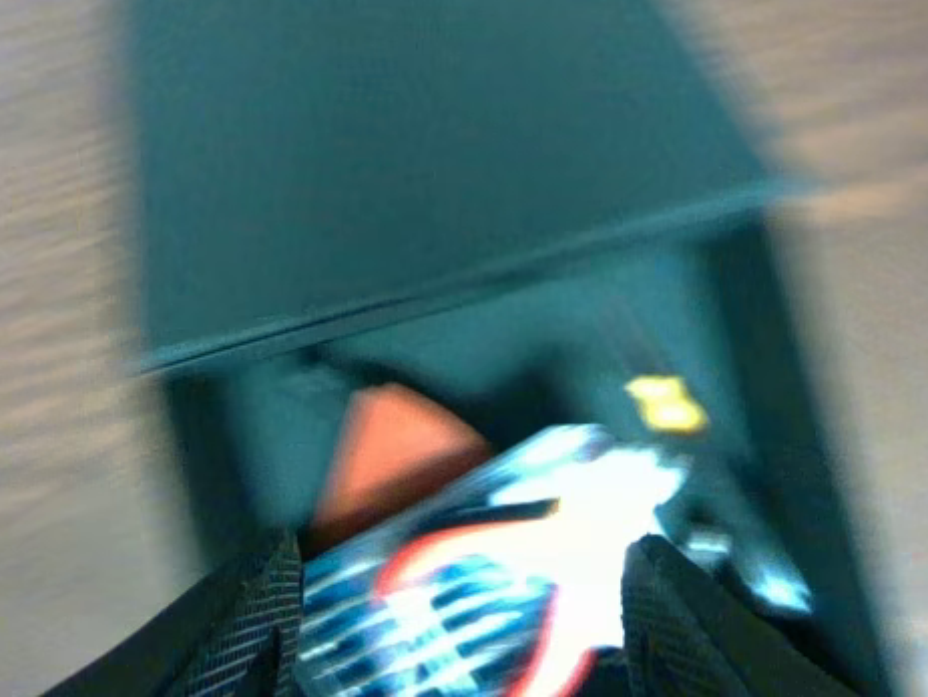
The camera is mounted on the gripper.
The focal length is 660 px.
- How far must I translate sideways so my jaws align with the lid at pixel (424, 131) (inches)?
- left 0.5 in
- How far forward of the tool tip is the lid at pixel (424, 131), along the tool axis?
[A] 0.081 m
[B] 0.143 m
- B
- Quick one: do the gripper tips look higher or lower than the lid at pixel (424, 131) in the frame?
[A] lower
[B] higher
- A
